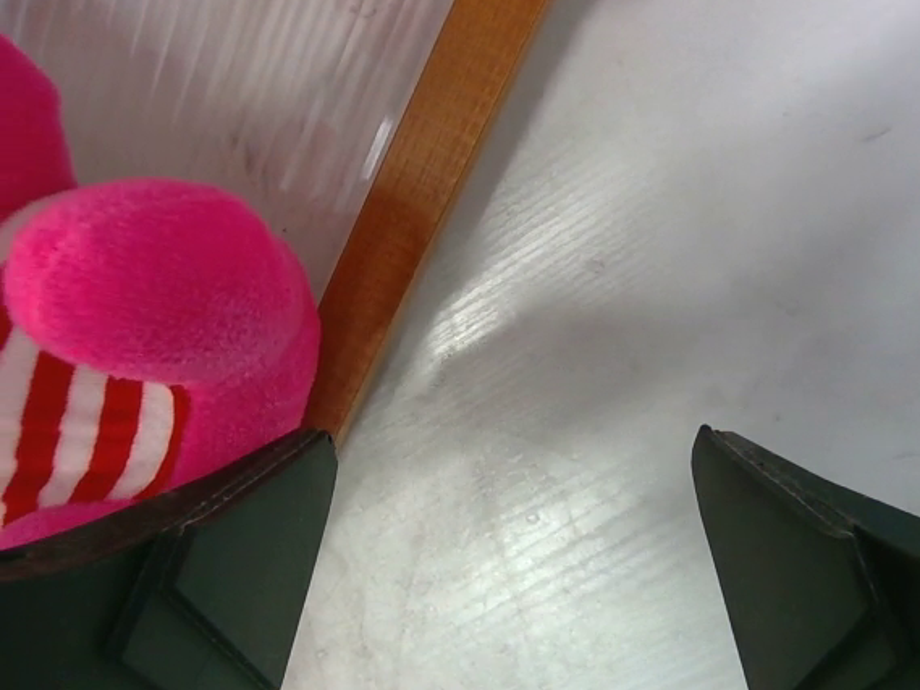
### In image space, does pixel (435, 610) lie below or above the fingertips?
below

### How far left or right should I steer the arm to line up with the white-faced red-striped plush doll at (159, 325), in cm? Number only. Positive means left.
5.5

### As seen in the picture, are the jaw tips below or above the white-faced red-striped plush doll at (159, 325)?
below

